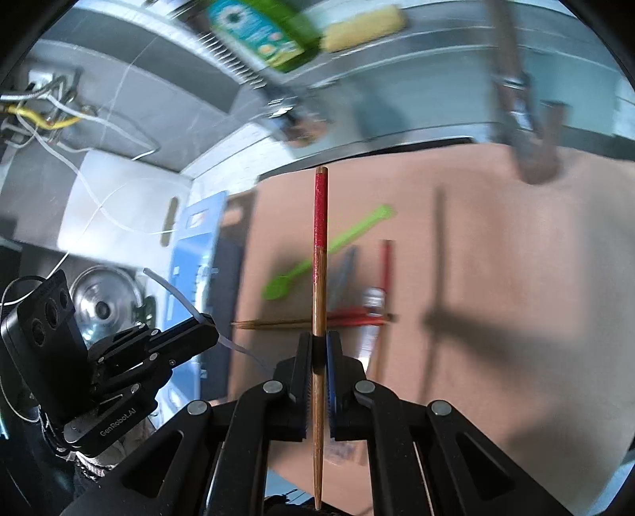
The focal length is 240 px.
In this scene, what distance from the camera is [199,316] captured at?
157 millimetres

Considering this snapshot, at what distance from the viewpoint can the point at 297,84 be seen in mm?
298

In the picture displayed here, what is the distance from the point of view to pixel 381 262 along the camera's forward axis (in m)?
0.22

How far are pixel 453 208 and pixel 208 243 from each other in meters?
0.31

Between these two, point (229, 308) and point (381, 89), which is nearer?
point (381, 89)

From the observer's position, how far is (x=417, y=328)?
192 mm

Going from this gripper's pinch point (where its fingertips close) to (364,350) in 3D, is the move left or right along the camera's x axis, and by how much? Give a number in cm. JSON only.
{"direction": "right", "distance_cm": 4.1}

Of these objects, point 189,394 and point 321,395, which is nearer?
point 321,395

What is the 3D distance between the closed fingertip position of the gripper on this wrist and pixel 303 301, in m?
0.14

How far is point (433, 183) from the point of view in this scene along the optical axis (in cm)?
20.1

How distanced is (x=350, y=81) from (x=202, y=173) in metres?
0.53

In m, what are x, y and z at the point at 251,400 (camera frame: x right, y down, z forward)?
(-0.022, 0.041, 0.071)

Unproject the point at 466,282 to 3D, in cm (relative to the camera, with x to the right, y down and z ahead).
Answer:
(12.0, 0.6, 17.3)

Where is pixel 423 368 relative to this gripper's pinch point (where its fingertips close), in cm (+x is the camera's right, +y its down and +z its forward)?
(8.7, 4.1, 5.3)

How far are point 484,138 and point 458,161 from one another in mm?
75

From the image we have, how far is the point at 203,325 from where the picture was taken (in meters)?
0.15

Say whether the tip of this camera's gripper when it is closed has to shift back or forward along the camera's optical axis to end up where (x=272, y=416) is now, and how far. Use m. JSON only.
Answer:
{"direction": "back", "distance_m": 0.060}

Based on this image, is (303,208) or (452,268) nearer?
(452,268)

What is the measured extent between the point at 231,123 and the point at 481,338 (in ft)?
1.74

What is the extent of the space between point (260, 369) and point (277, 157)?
0.35 metres

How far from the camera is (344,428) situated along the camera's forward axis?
2.58 inches

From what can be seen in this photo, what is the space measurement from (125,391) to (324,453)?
8.20 inches

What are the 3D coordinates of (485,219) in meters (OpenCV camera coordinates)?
(0.142, -0.048, 0.169)

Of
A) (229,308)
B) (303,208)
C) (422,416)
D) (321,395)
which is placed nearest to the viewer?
(422,416)

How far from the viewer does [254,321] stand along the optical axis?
1.034ft

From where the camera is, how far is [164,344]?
0.450 ft

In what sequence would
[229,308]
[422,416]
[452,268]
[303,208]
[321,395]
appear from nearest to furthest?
[422,416]
[321,395]
[452,268]
[303,208]
[229,308]
